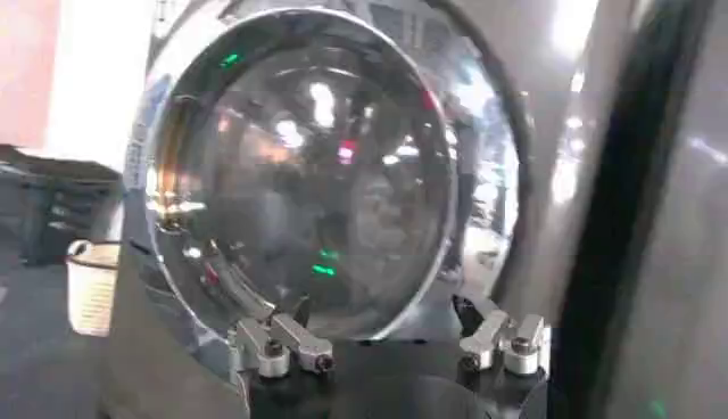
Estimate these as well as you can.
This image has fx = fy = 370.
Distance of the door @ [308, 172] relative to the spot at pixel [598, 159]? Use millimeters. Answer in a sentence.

The distance of the spot at pixel [598, 159] from the door @ [308, 172] is about 367 millimeters.

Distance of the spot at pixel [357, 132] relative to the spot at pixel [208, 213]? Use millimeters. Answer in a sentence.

The distance of the spot at pixel [208, 213] from the spot at pixel [357, 132] is about 251 millimeters.

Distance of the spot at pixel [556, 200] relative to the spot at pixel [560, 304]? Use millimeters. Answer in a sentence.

The distance of the spot at pixel [560, 304] from the spot at pixel [556, 200] is about 131 millimeters.

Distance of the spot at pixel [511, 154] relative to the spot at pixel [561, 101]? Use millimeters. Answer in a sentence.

The distance of the spot at pixel [561, 101] from the spot at pixel [511, 154] is about 85 millimeters.

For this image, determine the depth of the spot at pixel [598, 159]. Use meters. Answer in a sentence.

The camera is separated from the spot at pixel [598, 159] by 0.448 meters.

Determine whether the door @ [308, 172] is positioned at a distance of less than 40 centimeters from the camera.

No

